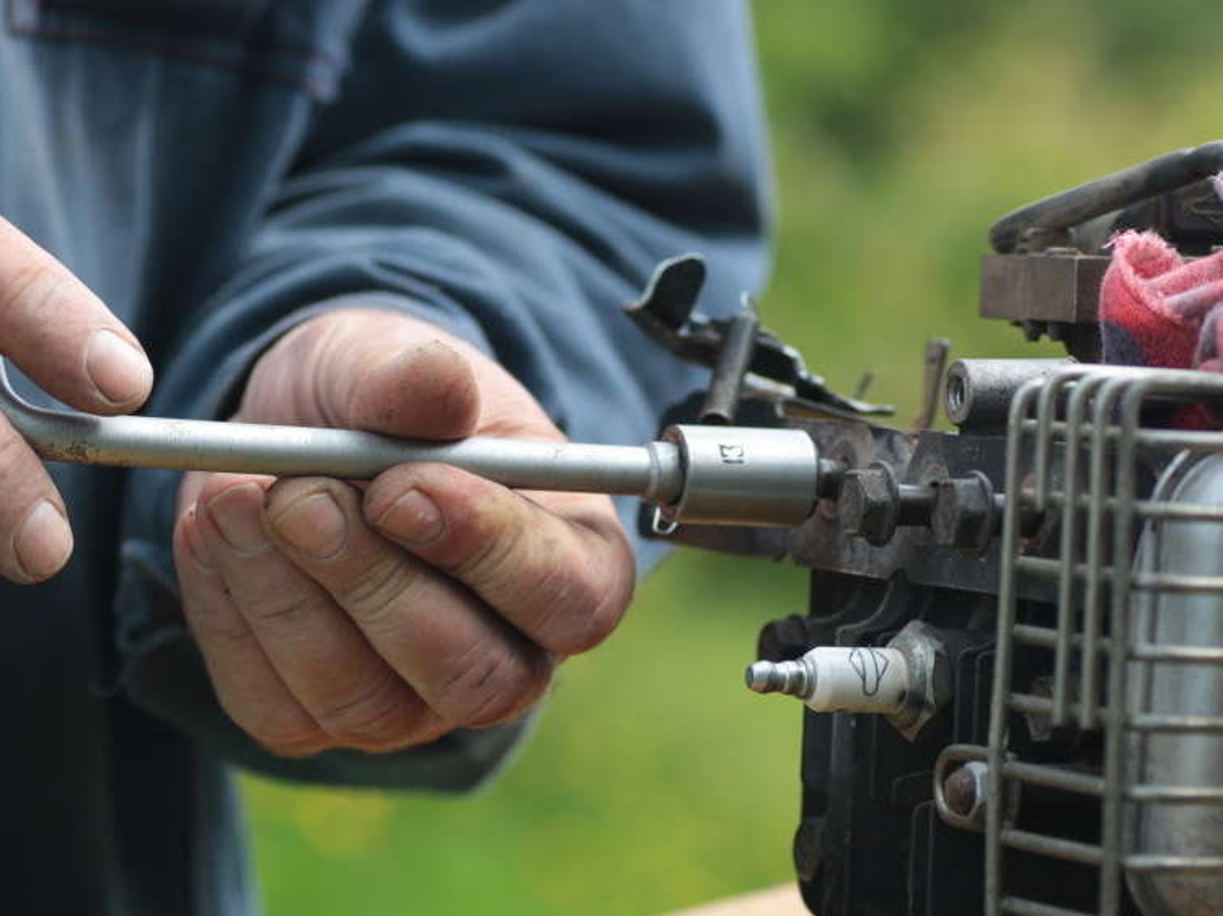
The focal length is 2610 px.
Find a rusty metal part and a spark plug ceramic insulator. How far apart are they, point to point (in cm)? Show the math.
Rusty metal part: at (1117, 193), depth ≈ 53.1 cm
Spark plug ceramic insulator: at (868, 678), depth ≈ 50.0 cm
Gap in the image plane ≈ 11.2 cm
Depth gap = 53.1 - 50.0 = 3.1 cm
Distance = sqrt(gap in the image plane^2 + depth gap^2) = sqrt(11.2^2 + 3.1^2) = 11.6 cm
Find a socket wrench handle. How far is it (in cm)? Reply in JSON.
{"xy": [480, 458], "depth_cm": 52.2}
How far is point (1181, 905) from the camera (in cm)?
44.8
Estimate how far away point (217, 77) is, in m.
0.747
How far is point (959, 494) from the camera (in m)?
0.488
